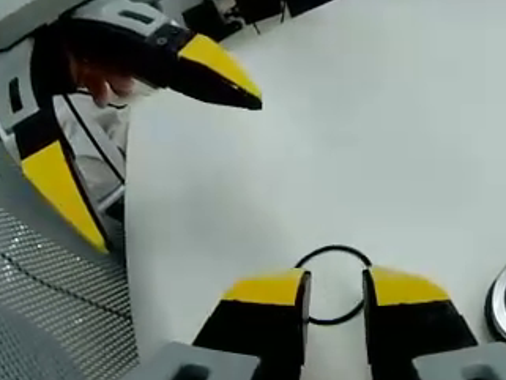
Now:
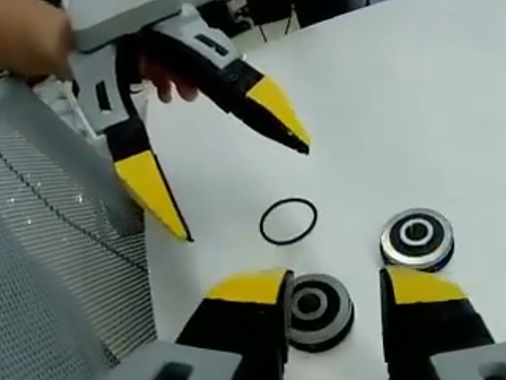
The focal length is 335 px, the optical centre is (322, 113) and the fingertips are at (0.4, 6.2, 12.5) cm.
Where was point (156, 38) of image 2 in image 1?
[78, 25]
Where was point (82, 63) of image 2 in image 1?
out of view
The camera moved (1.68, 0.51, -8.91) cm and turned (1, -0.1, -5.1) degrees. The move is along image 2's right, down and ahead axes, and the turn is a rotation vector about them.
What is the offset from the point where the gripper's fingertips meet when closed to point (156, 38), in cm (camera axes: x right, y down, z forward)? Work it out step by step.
Match in image 1: (78, 25)
Lens distortion: too large to triangulate
Depth by eye ~ 19.3 cm
Right of the camera ~ -10.7 cm
Down from the camera ~ -4.8 cm
From the fingertips = (right, down, depth) - fingertips = (-10.7, -4.8, 19.3) - (0.4, 6.2, 12.5) = (-11.1, -11.0, 6.8) cm
If I closed now, would that point be between the fingertips? no
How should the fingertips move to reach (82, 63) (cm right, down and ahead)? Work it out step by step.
Match in image 1: out of view, so can't triangulate
Depth by eye ~ 16.1 cm
Right of the camera ~ -14.3 cm
Down from the camera ~ -3.0 cm
From the fingertips = (right, down, depth) - fingertips = (-14.3, -3.0, 16.1) - (0.4, 6.2, 12.5) = (-14.7, -9.2, 3.6) cm
If I closed now, would that point be between the fingertips? no
